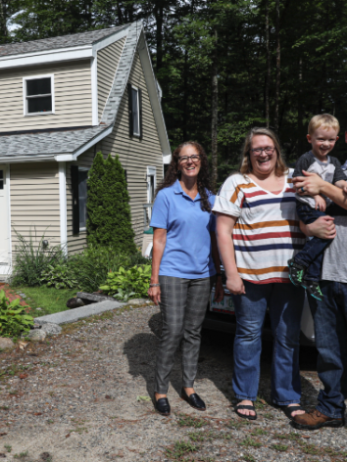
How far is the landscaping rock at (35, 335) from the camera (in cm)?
512.5
